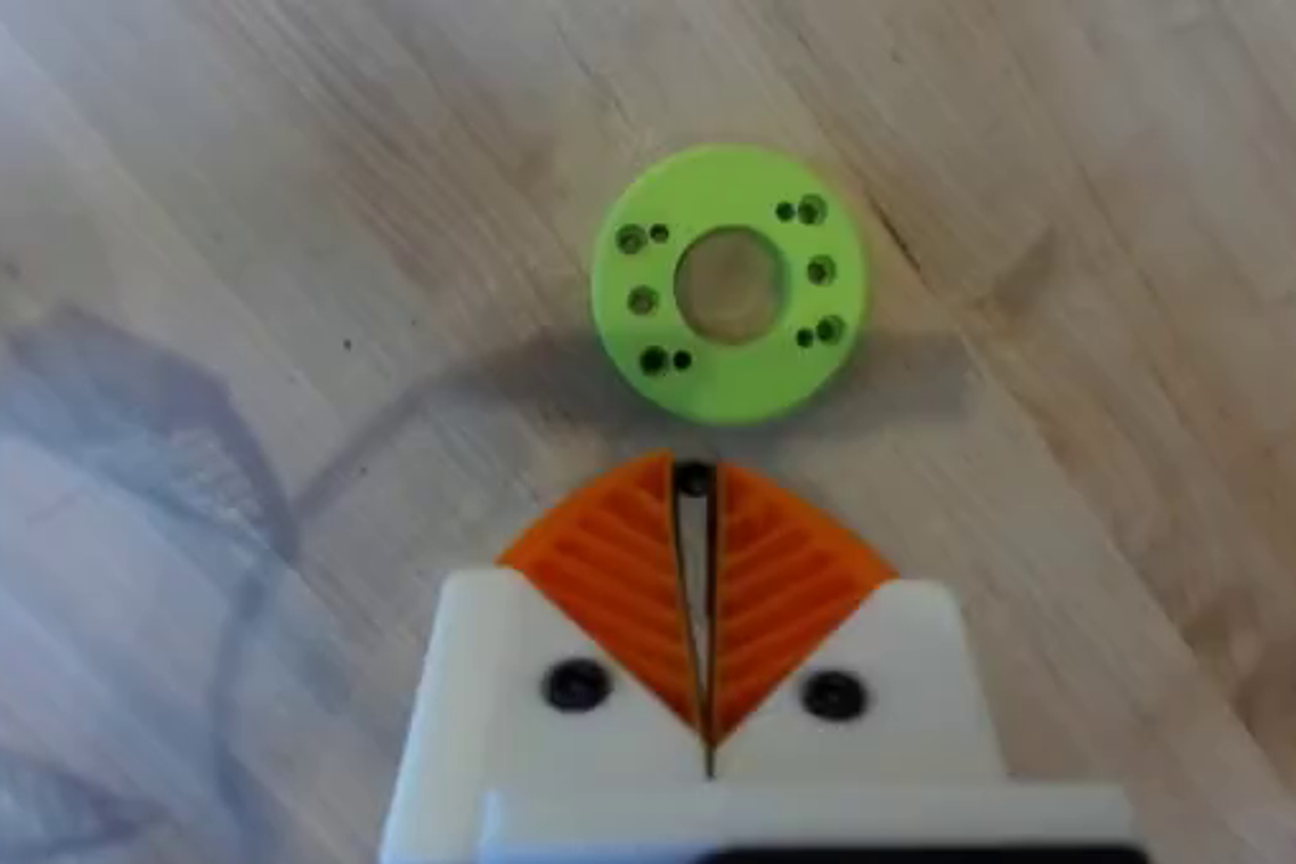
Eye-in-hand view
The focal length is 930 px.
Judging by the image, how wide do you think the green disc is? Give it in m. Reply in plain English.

The green disc is roughly 0.086 meters across.

